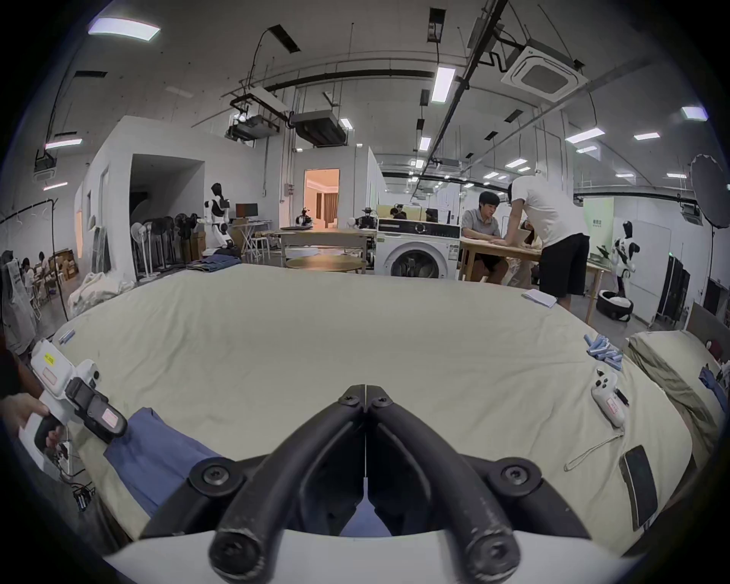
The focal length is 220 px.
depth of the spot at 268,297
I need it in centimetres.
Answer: 67.9 centimetres.
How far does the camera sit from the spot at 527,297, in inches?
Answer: 31.6 inches.
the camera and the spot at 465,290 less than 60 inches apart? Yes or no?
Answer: Yes.
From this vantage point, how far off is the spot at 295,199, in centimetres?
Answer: 612.3 centimetres.
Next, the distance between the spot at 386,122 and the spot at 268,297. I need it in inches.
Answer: 341.4 inches.
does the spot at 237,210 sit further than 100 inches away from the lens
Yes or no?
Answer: Yes.
